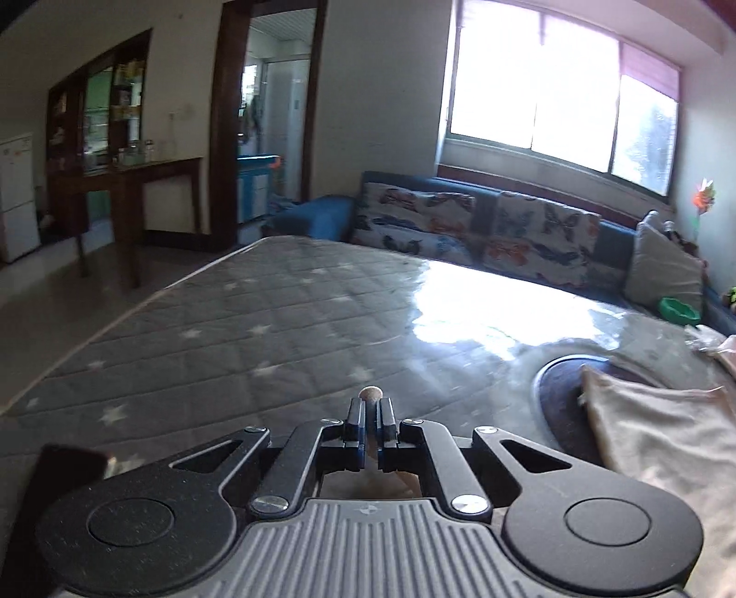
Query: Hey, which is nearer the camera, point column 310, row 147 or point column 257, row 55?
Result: Point column 310, row 147.
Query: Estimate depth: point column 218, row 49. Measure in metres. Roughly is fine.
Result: About 1.7 meters.
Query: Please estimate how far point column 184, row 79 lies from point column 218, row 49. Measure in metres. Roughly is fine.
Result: About 0.4 meters.
